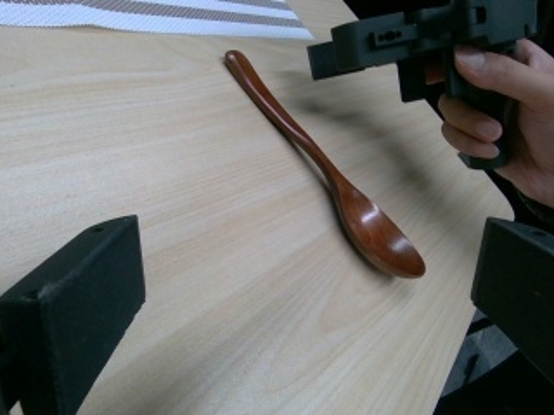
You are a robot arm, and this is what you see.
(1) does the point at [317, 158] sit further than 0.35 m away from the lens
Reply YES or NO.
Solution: NO
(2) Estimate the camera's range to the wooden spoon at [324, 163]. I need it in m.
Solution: 0.226 m
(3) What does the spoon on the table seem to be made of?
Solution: Polished wood
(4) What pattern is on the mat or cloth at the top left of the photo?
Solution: It has alternating white and grayish-brown stripes.
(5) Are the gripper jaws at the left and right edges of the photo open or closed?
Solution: Wide open
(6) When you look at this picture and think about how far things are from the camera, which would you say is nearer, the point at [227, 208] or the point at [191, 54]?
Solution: the point at [227, 208]
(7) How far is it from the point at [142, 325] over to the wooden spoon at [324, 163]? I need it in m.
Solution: 0.140 m
